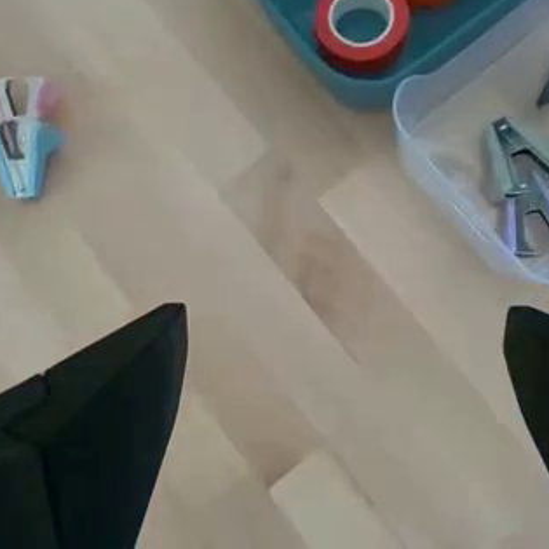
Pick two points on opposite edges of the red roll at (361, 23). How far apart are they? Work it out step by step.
True size: about 6.0 cm
Edge pixels: (316, 23), (408, 23)
Size in the image = 408 - 316 = 92 px
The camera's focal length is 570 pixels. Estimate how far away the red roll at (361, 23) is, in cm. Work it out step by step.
Distance = focal length * true size / size in the image = 570 * 6.0 / 92 = 37.2 cm
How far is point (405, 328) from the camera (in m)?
0.36
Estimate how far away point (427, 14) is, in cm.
38.8
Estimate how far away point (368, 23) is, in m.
0.39
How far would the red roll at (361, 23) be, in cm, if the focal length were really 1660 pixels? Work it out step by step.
Distance = focal length * true size / size in the image = 1660 * 6.0 / 92 = 108.3 cm
